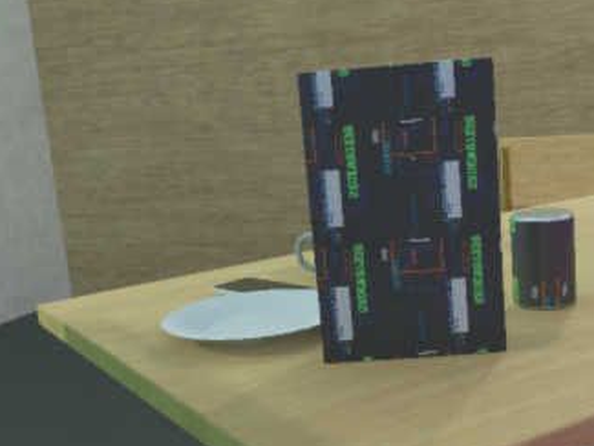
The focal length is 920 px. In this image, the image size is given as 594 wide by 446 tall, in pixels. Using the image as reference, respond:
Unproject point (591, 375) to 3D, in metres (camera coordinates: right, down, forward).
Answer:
(0.269, 0.139, 0.818)

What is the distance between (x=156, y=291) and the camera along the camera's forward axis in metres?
1.348

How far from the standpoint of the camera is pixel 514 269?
3.483ft

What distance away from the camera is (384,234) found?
2.962ft

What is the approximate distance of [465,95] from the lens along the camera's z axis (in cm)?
87.3

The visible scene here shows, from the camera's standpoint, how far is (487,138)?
2.880ft

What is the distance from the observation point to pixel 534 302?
1.043 m

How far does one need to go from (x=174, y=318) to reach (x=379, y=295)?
0.978ft

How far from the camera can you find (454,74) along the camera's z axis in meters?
0.871

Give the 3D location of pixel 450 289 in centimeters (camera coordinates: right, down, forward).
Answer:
(15.3, 6.6, 90.5)

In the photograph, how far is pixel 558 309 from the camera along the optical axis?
3.423 ft

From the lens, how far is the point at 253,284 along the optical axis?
1296mm

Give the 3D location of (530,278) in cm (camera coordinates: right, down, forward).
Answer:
(26.9, 6.4, 104.1)
